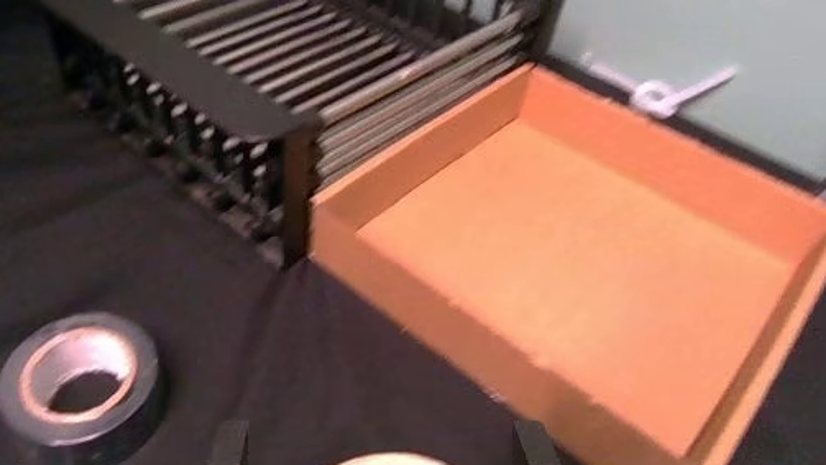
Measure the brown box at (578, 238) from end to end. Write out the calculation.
Real size ≈ 20.2 cm
Endpoints: (428, 125), (770, 383)
Apparent size = sqrt((770 - 428)^2 + (383 - 125)^2) = 428 px
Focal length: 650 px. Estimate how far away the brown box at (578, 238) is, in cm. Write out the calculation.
Depth = focal length * real size / apparent size = 650 * 20.2 / 428 = 30.7 cm
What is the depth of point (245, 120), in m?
0.268
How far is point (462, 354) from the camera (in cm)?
28.6
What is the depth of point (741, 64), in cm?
42.2
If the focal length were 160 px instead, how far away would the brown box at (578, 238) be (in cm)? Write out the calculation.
Depth = focal length * real size / apparent size = 160 * 20.2 / 428 = 7.6 cm
